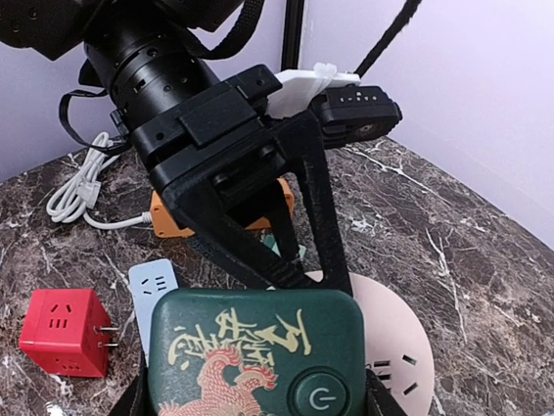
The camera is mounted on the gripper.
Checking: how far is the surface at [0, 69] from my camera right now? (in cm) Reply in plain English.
The distance between the lens and the surface at [0, 69] is 37.2 cm.
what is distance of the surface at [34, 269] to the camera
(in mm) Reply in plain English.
The surface at [34, 269] appears at a camera distance of 310 mm.
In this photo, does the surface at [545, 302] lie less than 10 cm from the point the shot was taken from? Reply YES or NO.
NO
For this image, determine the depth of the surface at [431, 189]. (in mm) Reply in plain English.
In this image, the depth of the surface at [431, 189] is roughly 492 mm.
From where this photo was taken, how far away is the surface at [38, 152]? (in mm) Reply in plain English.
The surface at [38, 152] is at a depth of 485 mm.
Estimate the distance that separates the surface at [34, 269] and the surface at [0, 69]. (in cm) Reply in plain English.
The surface at [34, 269] and the surface at [0, 69] are 33.8 cm apart.
